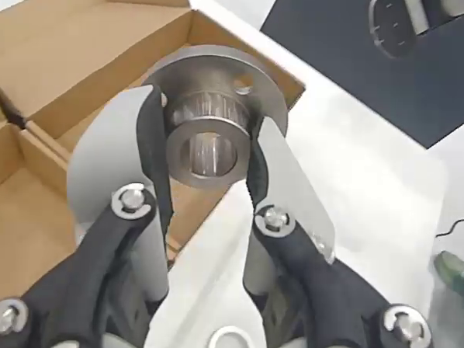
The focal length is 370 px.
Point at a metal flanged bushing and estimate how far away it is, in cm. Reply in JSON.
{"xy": [217, 89], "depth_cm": 12.9}
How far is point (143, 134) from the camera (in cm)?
10.7
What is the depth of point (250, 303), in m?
0.413
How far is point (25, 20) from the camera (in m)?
0.595
